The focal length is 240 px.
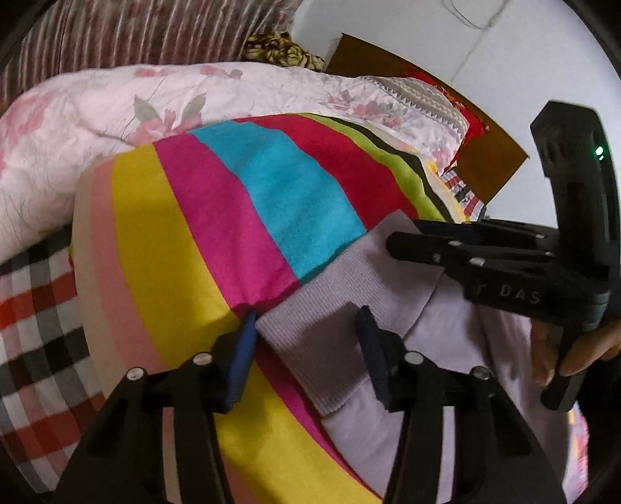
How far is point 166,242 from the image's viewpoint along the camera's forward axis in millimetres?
110

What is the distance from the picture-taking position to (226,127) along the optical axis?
0.198 metres

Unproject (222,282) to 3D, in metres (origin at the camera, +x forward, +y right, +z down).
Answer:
(0.108, -0.041, 0.014)

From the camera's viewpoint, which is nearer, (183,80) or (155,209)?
(155,209)

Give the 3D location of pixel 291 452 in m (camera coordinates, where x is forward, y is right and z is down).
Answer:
(0.077, -0.008, 0.086)

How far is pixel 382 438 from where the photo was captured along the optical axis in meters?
0.087

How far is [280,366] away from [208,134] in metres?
0.200

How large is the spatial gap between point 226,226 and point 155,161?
0.105 metres

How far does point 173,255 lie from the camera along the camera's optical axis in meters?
0.107

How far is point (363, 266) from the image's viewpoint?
135mm

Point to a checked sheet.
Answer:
(34, 310)

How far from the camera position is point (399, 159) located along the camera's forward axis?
0.218 meters

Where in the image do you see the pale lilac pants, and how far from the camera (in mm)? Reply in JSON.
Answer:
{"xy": [446, 349], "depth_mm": 124}

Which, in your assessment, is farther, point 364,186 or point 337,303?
point 364,186

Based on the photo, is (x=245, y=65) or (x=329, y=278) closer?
(x=329, y=278)

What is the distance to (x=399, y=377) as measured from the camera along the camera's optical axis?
0.070 meters

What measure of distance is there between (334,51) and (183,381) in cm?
196.4

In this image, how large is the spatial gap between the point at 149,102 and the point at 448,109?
114.9cm

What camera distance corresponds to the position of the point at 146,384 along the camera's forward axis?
0.190 feet
